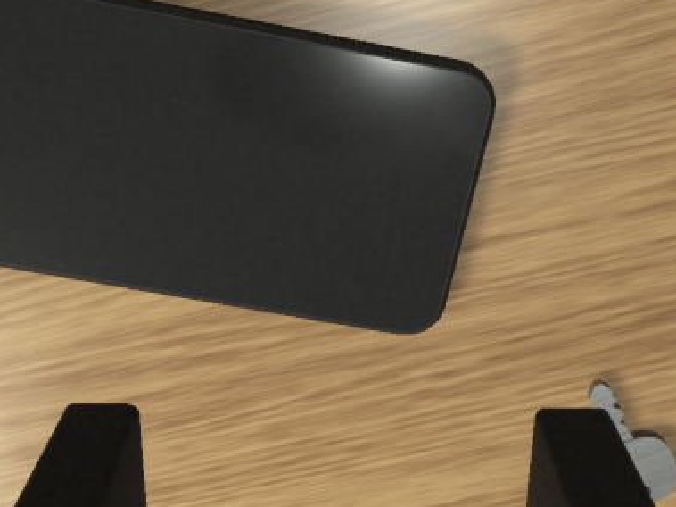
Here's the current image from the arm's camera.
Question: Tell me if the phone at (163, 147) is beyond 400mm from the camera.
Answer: no

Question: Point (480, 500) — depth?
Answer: Looks like 280mm.

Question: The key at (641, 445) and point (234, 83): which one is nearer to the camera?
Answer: The closer one is point (234, 83).

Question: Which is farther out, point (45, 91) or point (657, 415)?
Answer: Point (657, 415) is further.

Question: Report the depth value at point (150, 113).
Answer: 229mm or so.

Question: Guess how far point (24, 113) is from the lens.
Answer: I'd estimate 229mm.

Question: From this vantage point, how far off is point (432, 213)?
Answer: It's about 238mm away.

